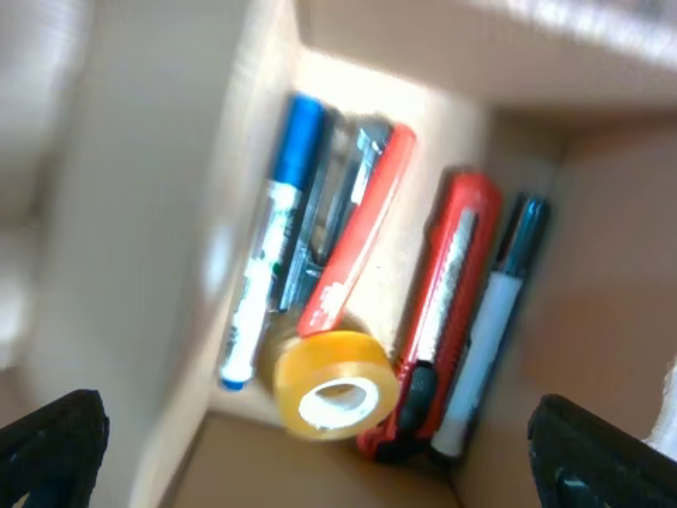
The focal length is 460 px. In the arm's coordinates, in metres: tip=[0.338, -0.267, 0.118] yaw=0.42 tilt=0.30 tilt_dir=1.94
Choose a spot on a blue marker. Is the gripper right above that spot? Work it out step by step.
Blue marker: pixel (279, 212)
Going straight down, the gripper lands at: (308, 288)
Offset right in the picture ≈ -0.013 m
Offset up in the picture ≈ 0.035 m
Picture right, in the arm's axes = (cos(yaw), sin(yaw)) = (cos(0.42), sin(0.42)) = (0.913, 0.408)
Picture up, in the arm's axes = (-sin(yaw), cos(yaw)) = (-0.408, 0.913)
Move = offset right × picture right + offset up × picture up = -0.013 × (0.913, 0.408) + 0.035 × (-0.408, 0.913) = (-0.026, 0.027) m
Target = tip + move = (0.338, -0.267) + (-0.026, 0.027) = (0.312, -0.240) m
Length of the move = √((-0.026)² + 0.027²) = 0.037 m
Lined up (within 0.02 m)? 0.037 ≥ 0.02, so no
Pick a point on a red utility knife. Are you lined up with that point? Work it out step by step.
Red utility knife: pixel (452, 302)
Going straight down, the gripper lands at: (308, 288)
Offset right in the picture ≈ 0.068 m
Offset up in the picture ≈ -0.006 m
Picture right, in the arm's axes = (cos(yaw), sin(yaw)) = (cos(0.42), sin(0.42)) = (0.913, 0.408)
Picture up, in the arm's axes = (-sin(yaw), cos(yaw)) = (-0.408, 0.913)
Move = offset right × picture right + offset up × picture up = 0.068 × (0.913, 0.408) + (-0.006) × (-0.408, 0.913) = (0.065, 0.022) m
Target = tip + move = (0.338, -0.267) + (0.065, 0.022) = (0.403, -0.245) m
Length of the move = √(0.065² + 0.022²) = 0.069 m
Lined up (within 0.02 m)? 0.069 ≥ 0.02, so no
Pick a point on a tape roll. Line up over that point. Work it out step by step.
Tape roll: pixel (332, 380)
Going straight down, the gripper lands at: (308, 288)
Offset right in the picture ≈ 0.011 m
Offset up in the picture ≈ -0.039 m
Picture right, in the arm's axes = (cos(yaw), sin(yaw)) = (cos(0.42), sin(0.42)) = (0.913, 0.408)
Picture up, in the arm's axes = (-sin(yaw), cos(yaw)) = (-0.408, 0.913)
Move = offset right × picture right + offset up × picture up = 0.011 × (0.913, 0.408) + (-0.039) × (-0.408, 0.913) = (0.026, -0.031) m
Target = tip + move = (0.338, -0.267) + (0.026, -0.031) = (0.364, -0.298) m
Length of the move = √(0.026² + (-0.031)²) = 0.040 m
Lined up before the move (within 0.02 m)? 0.040 ≥ 0.02, so no
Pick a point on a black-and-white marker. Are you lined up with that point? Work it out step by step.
Black-and-white marker: pixel (497, 318)
Going straight down, the gripper lands at: (308, 288)
Offset right in the picture ≈ 0.088 m
Offset up in the picture ≈ -0.013 m
Picture right, in the arm's axes = (cos(yaw), sin(yaw)) = (cos(0.42), sin(0.42)) = (0.913, 0.408)
Picture up, in the arm's axes = (-sin(yaw), cos(yaw)) = (-0.408, 0.913)
Move = offset right × picture right + offset up × picture up = 0.088 × (0.913, 0.408) + (-0.013) × (-0.408, 0.913) = (0.086, 0.024) m
Target = tip + move = (0.338, -0.267) + (0.086, 0.024) = (0.424, -0.243) m
Length of the move = √(0.086² + 0.024²) = 0.089 m
Lined up (within 0.02 m)? 0.089 ≥ 0.02, so no
